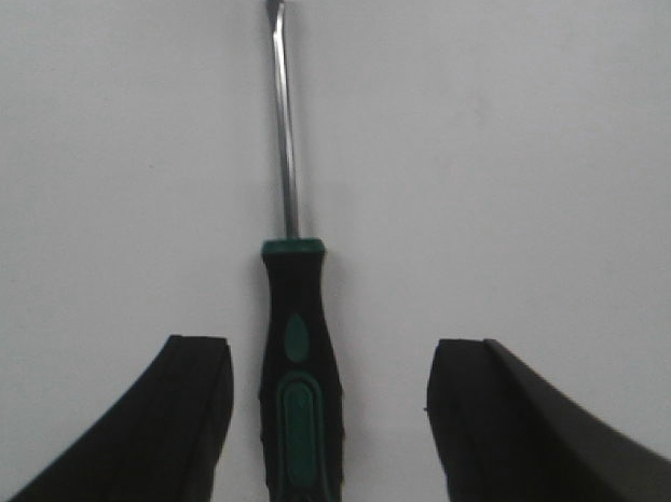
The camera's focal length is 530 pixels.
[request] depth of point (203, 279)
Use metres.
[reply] 0.224 meters
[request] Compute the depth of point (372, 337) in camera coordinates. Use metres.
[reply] 0.225 meters
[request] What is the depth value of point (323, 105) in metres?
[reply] 0.224 meters
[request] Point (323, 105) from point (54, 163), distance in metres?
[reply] 0.113 meters
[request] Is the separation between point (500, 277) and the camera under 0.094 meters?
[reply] No
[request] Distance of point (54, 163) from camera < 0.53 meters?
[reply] Yes
